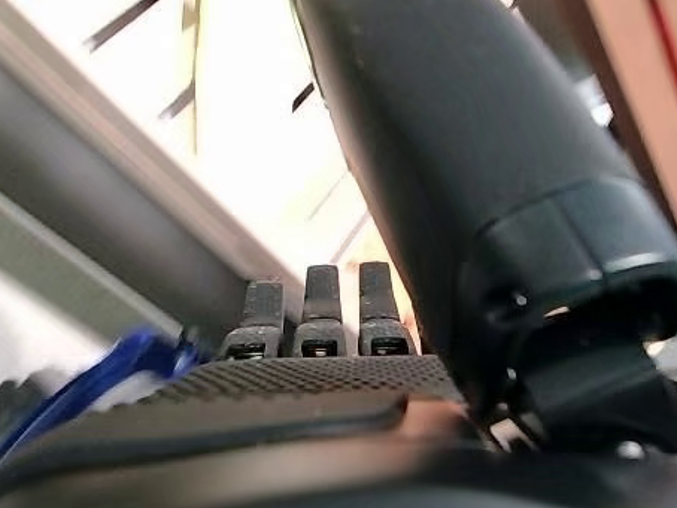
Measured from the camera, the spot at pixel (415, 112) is 6 centimetres away.
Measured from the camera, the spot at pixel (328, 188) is 46 centimetres away.
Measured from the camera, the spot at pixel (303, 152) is 45 centimetres away.
